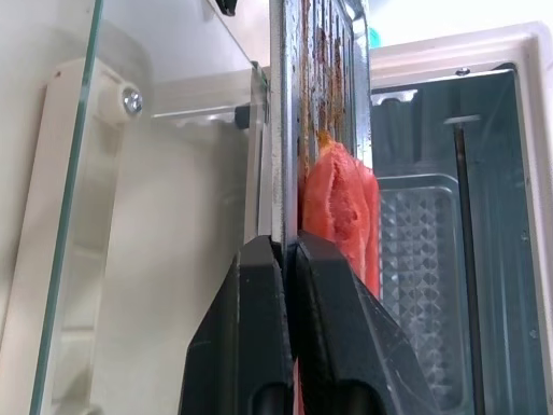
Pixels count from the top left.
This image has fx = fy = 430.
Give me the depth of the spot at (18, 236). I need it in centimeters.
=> Approximately 15.3 centimeters.
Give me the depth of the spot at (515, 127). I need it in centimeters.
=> Approximately 25.8 centimeters.
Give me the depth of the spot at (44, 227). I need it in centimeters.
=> Approximately 15.9 centimeters.
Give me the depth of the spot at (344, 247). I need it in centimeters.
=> Approximately 11.2 centimeters.
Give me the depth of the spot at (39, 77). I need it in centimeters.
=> Approximately 17.1 centimeters.
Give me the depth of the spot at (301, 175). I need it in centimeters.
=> Approximately 11.4 centimeters.
